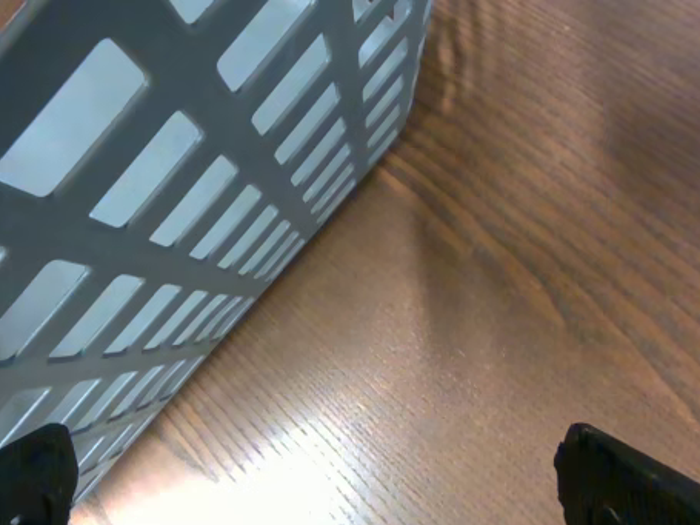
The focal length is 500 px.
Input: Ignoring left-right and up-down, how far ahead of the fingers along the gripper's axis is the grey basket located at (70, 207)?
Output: About 9 mm
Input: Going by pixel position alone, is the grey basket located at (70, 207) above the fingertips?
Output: Yes
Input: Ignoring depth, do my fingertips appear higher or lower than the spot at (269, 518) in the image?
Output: Higher
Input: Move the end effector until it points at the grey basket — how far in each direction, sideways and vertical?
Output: Left: 39 mm, then up: 46 mm
